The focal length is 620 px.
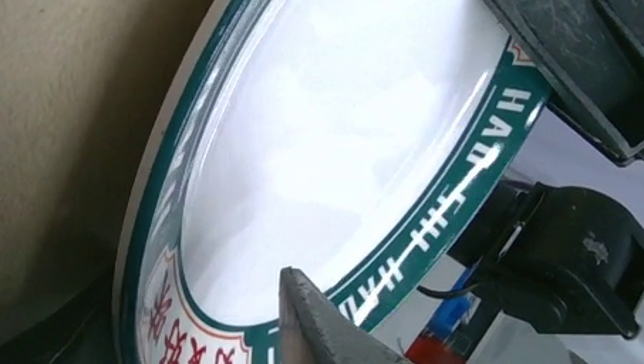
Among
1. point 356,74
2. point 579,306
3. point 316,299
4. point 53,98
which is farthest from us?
point 579,306

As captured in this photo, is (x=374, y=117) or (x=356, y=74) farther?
(x=374, y=117)

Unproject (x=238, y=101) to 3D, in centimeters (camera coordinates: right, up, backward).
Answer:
(-1.8, 1.7, -12.5)

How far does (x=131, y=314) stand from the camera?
10.9 centimetres

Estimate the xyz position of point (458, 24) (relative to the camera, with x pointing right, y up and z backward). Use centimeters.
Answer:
(4.1, 4.8, -19.5)

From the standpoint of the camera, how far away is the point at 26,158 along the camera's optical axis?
90 mm

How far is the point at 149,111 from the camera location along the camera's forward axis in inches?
4.47

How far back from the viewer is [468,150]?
23.7 centimetres

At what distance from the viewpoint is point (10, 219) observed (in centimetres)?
9.6

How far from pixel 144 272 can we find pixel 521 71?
0.168 meters

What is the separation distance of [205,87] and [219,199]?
5.5 centimetres

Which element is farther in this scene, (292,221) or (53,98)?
(292,221)

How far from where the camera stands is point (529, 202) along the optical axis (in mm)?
419

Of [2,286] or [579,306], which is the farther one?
[579,306]

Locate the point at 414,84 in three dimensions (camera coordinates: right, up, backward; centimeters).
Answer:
(2.8, 3.0, -19.7)

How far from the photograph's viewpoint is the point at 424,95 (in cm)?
20.7

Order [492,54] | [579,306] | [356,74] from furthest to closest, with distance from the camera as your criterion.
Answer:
[579,306]
[492,54]
[356,74]

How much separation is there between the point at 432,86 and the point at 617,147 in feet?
0.211

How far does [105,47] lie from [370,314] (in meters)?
0.162

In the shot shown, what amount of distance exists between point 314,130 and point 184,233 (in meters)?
0.046

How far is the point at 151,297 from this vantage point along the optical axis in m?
0.119

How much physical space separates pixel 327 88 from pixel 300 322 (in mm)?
70

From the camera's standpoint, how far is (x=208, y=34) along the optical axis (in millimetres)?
91
